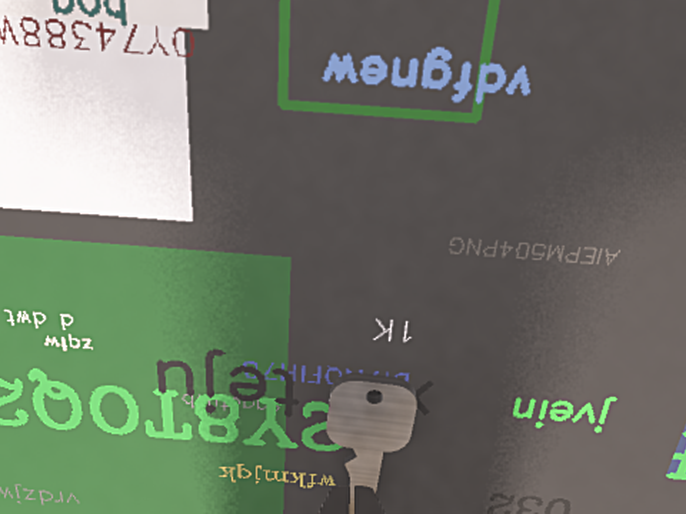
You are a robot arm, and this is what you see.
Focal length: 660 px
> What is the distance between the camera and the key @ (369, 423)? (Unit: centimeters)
It's about 15.2cm away.
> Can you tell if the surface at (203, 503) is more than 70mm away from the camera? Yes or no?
Yes.
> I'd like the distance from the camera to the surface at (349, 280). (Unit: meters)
0.138m.
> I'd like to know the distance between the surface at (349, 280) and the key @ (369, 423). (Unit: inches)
Looks like 1.4in.
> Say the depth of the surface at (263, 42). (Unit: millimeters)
Its depth is about 117mm.
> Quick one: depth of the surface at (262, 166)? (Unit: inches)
5.0in from the camera.
